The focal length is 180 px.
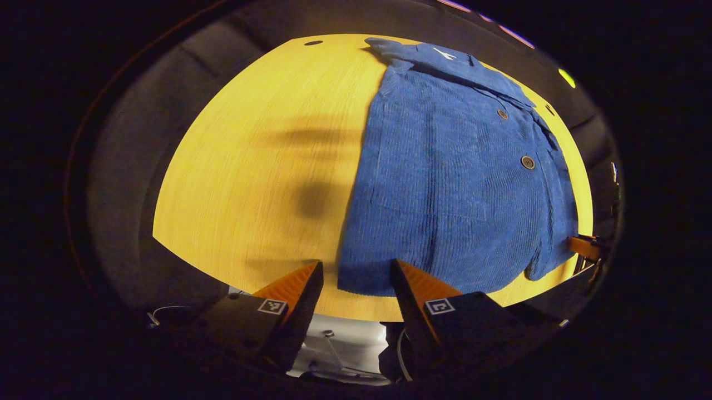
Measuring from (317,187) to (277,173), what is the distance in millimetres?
49

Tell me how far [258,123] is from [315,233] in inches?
7.17

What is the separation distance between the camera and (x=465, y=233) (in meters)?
0.14

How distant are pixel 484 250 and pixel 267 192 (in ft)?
0.75

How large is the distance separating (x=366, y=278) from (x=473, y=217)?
12.1 cm

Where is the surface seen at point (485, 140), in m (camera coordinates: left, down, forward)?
(-0.164, -0.092, 0.168)

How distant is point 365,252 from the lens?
147 millimetres

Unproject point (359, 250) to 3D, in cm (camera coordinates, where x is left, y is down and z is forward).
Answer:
(-0.3, 4.5, 14.7)

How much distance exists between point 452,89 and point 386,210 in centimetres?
24.2

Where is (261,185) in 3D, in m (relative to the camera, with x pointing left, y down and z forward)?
(0.099, -0.022, 0.167)

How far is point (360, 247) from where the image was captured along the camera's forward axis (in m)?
0.15

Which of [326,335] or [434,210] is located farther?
[326,335]

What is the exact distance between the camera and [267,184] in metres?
0.17

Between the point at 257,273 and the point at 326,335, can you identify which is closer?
the point at 257,273

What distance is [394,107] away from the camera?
0.18 m

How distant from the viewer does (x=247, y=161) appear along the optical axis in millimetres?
175

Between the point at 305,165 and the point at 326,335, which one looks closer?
the point at 305,165

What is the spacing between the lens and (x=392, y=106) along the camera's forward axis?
0.18 meters

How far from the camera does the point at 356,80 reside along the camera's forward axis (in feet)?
0.66

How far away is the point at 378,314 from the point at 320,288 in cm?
6.5

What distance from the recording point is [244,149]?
17.9 centimetres
